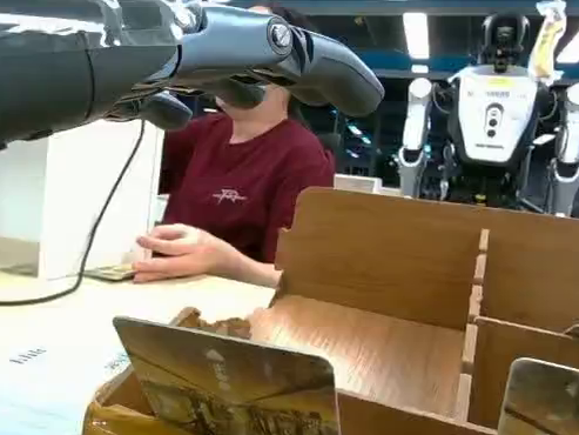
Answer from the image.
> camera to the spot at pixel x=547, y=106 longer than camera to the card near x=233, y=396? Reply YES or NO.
YES.
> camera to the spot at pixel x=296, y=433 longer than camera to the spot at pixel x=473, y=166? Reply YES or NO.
NO.
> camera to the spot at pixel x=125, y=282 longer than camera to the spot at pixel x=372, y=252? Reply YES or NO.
YES.
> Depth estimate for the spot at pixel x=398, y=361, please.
0.227 meters.
